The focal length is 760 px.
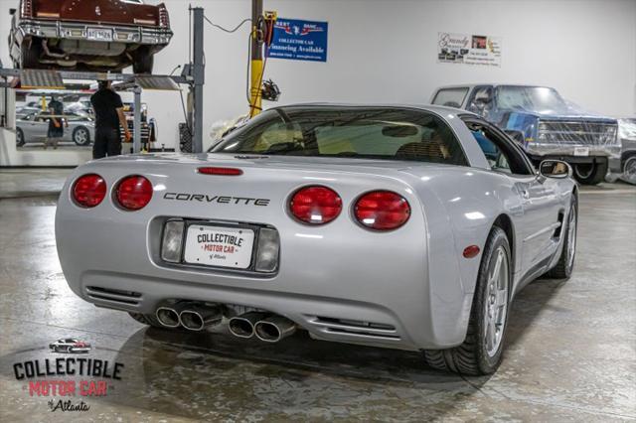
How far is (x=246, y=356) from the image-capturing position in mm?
3092

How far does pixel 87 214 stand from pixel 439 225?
1.27 metres

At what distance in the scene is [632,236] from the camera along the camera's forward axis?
23.9ft

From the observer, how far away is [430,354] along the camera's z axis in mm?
2883

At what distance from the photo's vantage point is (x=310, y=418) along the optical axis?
96.8 inches

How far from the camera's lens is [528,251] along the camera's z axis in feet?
11.5

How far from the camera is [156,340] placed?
3.31 metres

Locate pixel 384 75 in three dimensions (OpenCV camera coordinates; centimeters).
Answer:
(155, -318, 1780)

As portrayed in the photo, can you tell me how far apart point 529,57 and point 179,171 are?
17.6 m

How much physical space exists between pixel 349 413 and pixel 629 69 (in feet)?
64.3

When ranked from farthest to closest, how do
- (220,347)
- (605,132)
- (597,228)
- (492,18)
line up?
(492,18), (605,132), (597,228), (220,347)

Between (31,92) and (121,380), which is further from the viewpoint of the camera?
(31,92)

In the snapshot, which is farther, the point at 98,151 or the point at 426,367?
the point at 98,151

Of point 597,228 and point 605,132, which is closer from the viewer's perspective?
point 597,228

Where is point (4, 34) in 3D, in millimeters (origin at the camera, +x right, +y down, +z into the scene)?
(-6087, -3444, 14758)

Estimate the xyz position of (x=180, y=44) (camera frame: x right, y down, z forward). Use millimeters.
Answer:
(-2903, -3532, 16031)

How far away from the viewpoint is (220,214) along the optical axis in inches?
101

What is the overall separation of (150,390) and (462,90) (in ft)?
39.8

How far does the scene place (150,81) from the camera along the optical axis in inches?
367

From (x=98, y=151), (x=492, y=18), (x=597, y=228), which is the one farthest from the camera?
(x=492, y=18)

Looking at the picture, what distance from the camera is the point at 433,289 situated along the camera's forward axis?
96.0 inches

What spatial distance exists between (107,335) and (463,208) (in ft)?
5.61

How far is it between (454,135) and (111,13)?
6178 millimetres
